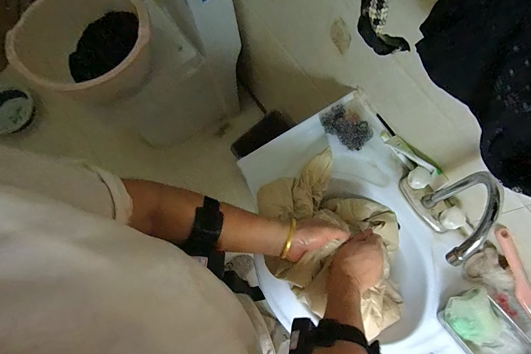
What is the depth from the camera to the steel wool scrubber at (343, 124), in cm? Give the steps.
Edge pixels: (325, 111), (367, 142)
Real span across the view ≈ 11.4 cm
Span in pixels = √((367 - 325)² + (142 - 111)²) = 52 px
Focal length ≈ 290 px
Depth = focal length × real span / span in pixels = 290 × 11.4 / 52 = 63.6 cm
